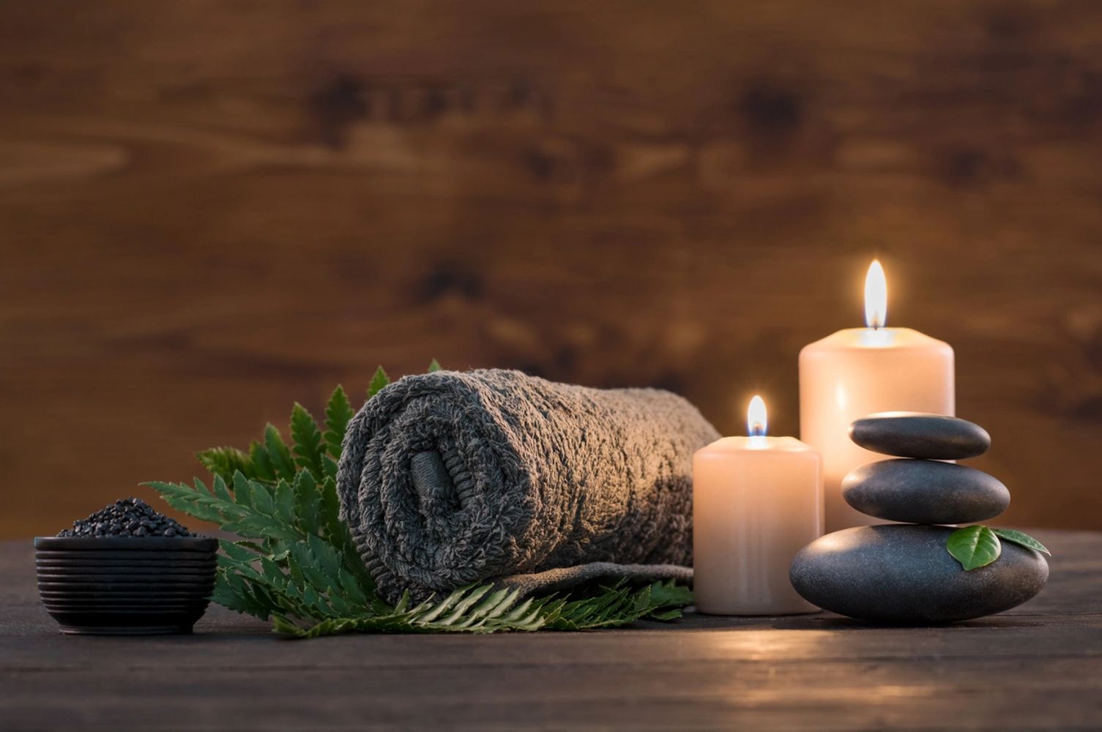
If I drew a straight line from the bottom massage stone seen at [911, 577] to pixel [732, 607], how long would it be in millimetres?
roughly 120 mm
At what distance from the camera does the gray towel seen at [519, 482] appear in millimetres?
roughly 896 mm
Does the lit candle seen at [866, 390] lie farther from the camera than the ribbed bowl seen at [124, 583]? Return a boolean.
true
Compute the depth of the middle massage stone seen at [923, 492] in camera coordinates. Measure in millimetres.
roughly 915 mm
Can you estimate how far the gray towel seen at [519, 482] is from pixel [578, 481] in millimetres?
roughly 55 mm
